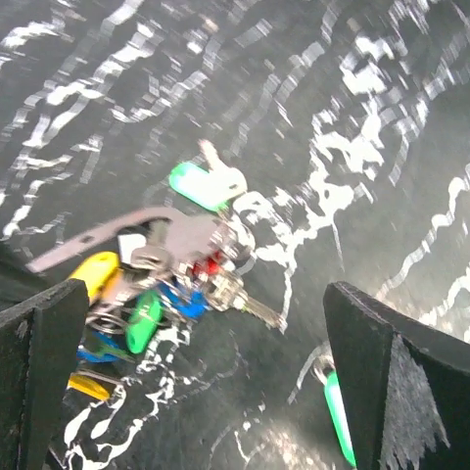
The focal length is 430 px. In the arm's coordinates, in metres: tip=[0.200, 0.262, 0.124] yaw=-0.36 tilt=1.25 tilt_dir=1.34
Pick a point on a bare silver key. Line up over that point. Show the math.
Bare silver key: at (226, 293)
Spot straight below the gripper: (279, 330)
Offset right in the image ≈ -0.032 m
Offset up in the image ≈ 0.024 m
Image right, in the arm's axes = (cos(yaw), sin(yaw)) = (cos(-0.36), sin(-0.36)) = (0.936, -0.352)
Image up, in the arm's axes = (-sin(yaw), cos(yaw)) = (0.352, 0.936)
Move = offset right · image right + offset up · image up = -0.032 · (0.936, -0.352) + 0.024 · (0.352, 0.936) = (-0.022, 0.034) m
Target = tip + move = (0.200, 0.262) + (-0.022, 0.034) = (0.178, 0.296) m
Distance to move = √((-0.022)² + 0.034²) = 0.040 m
Lined up already (within 0.02 m)? 0.040 ≥ 0.02, so no
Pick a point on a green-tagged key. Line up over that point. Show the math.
Green-tagged key: at (146, 317)
Spot straight below the gripper: (279, 330)
Offset right in the image ≈ -0.078 m
Offset up in the image ≈ 0.009 m
Image right, in the arm's axes = (cos(yaw), sin(yaw)) = (cos(-0.36), sin(-0.36)) = (0.936, -0.352)
Image up, in the arm's axes = (-sin(yaw), cos(yaw)) = (0.352, 0.936)
Move = offset right · image right + offset up · image up = -0.078 · (0.936, -0.352) + 0.009 · (0.352, 0.936) = (-0.070, 0.036) m
Target = tip + move = (0.200, 0.262) + (-0.070, 0.036) = (0.130, 0.298) m
Distance to move = √((-0.070)² + 0.036²) = 0.079 m
Lined up already (within 0.02 m)? 0.079 ≥ 0.02, so no
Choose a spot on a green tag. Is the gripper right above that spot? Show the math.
Green tag: at (192, 181)
Spot straight below the gripper: (279, 330)
Offset right in the image ≈ -0.054 m
Offset up in the image ≈ 0.105 m
Image right, in the arm's axes = (cos(yaw), sin(yaw)) = (cos(-0.36), sin(-0.36)) = (0.936, -0.352)
Image up, in the arm's axes = (-sin(yaw), cos(yaw)) = (0.352, 0.936)
Move = offset right · image right + offset up · image up = -0.054 · (0.936, -0.352) + 0.105 · (0.352, 0.936) = (-0.014, 0.117) m
Target = tip + move = (0.200, 0.262) + (-0.014, 0.117) = (0.186, 0.379) m
Distance to move = √((-0.014)² + 0.117²) = 0.118 m
Lined up (within 0.02 m)? 0.118 ≥ 0.02, so no
